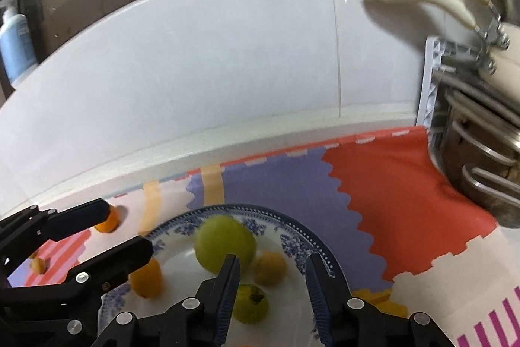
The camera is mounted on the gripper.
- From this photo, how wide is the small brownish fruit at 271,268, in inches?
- Roughly 1.1 in.
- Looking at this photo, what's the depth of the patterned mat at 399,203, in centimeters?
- Roughly 21.9 cm.
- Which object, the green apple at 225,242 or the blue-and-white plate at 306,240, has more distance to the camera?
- The blue-and-white plate.
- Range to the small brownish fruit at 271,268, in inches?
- Roughly 6.8 in.
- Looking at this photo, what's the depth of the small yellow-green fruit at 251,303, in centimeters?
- Roughly 14.4 cm.
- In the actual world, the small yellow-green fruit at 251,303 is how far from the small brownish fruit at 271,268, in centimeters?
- Roughly 3.6 cm.
